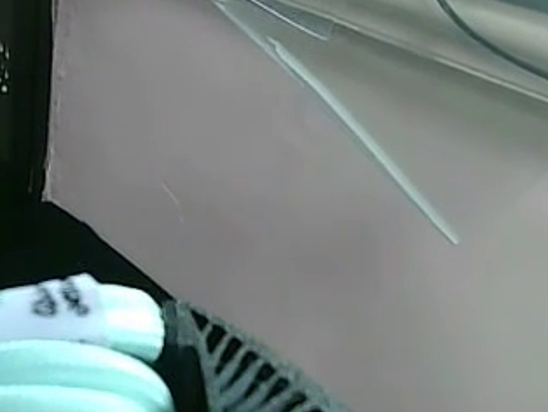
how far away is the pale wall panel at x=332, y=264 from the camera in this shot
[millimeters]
500 mm
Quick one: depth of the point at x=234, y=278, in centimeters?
56.2 cm
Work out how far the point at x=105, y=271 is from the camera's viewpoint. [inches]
24.9 in
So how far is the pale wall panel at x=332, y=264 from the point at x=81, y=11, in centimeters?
26.4 cm
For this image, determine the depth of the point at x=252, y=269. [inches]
21.6 in
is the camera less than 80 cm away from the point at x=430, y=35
yes
